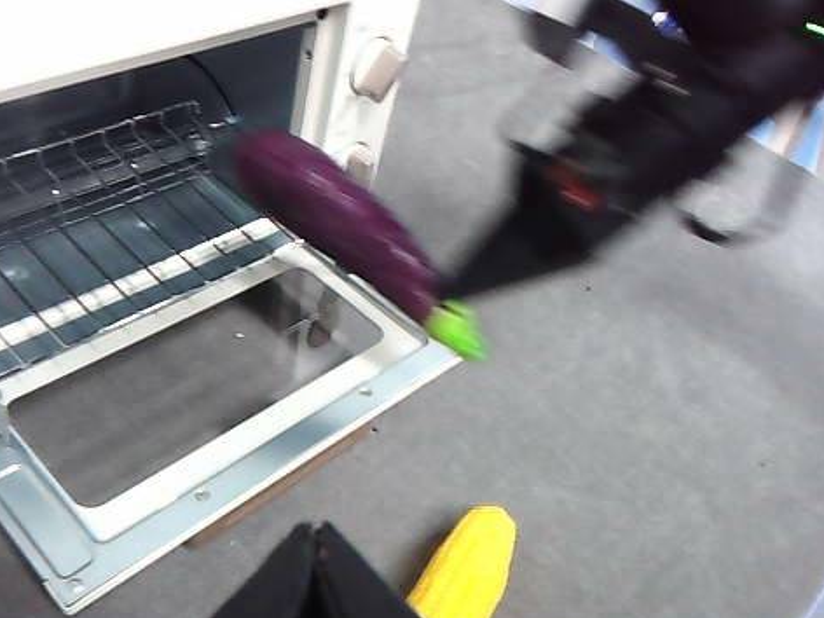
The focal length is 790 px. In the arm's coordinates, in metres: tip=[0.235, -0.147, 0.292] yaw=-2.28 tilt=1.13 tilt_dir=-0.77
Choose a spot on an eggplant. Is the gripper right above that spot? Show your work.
Eggplant: at (336, 226)
Where the gripper would land: below the image
Error right in the image ≈ 0.022 m
Error up in the image ≈ 0.246 m
Image right, in the arm's axes = (cos(yaw), sin(yaw)) = (cos(-2.28), sin(-2.28)) = (-0.651, -0.759)
Image up, in the arm's axes = (-sin(yaw), cos(yaw)) = (0.759, -0.651)
Move = error right × image right + error up × image up = 0.022 × (-0.651, -0.759) + 0.246 × (0.759, -0.651) = (0.172, -0.177) m
Goal = tip + move = (0.235, -0.147) + (0.172, -0.177) = (0.407, -0.324) m
Distance to move = √(0.172² + (-0.177)²) = 0.247 m
Lined up (within 0.02 m)? 0.247 ≥ 0.02, so no
